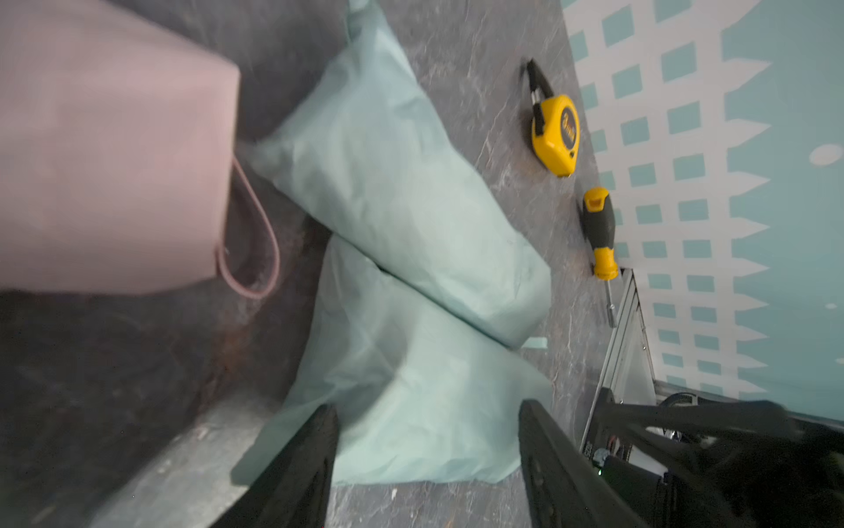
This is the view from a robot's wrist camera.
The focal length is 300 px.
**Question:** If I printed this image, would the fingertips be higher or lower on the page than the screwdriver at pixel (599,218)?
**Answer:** lower

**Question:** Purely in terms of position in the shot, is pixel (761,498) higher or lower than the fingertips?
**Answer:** lower

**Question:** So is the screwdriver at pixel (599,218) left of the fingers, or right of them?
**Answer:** right

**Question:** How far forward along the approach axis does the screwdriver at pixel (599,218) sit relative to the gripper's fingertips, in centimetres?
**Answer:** 25.4

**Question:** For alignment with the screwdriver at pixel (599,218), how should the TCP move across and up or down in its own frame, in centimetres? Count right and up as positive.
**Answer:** [19.7, -2.7]

